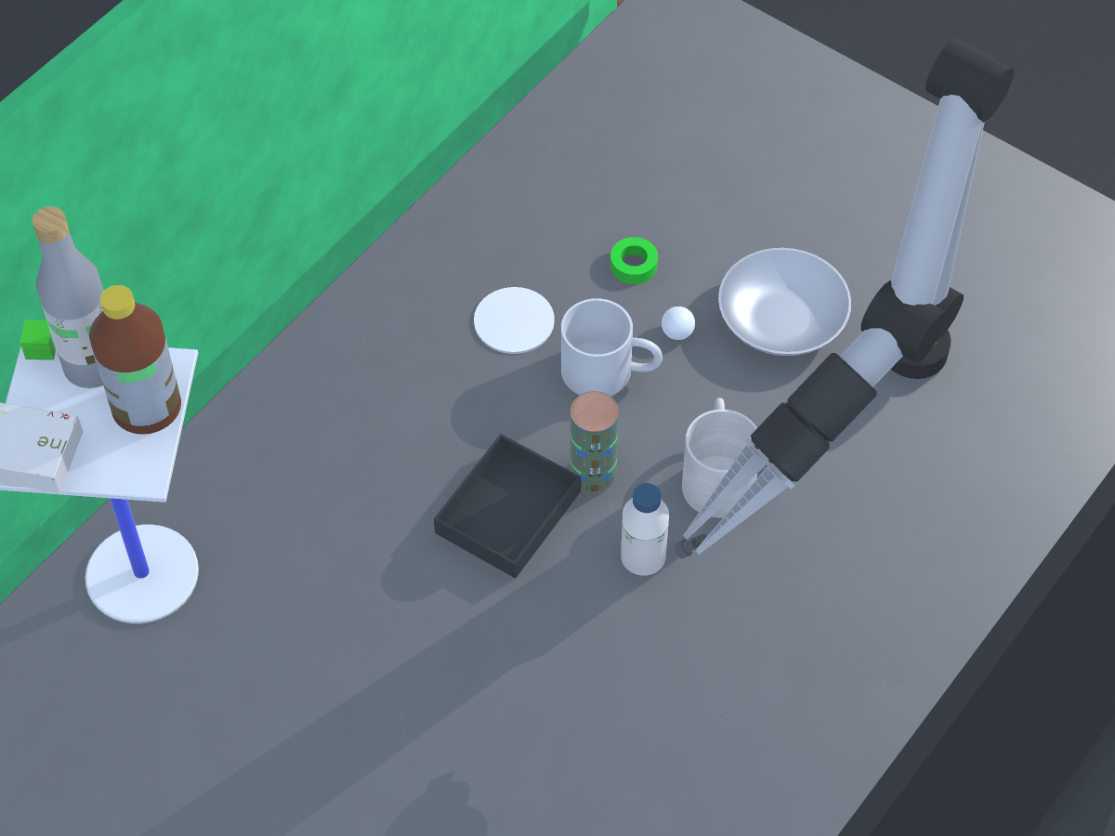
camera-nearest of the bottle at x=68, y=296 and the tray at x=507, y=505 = bottle
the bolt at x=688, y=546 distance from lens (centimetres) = 227
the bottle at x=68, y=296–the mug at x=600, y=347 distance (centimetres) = 74
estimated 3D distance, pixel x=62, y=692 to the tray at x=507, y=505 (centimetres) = 53
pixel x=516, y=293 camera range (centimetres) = 267
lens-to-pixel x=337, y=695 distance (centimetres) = 238
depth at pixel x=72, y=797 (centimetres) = 231
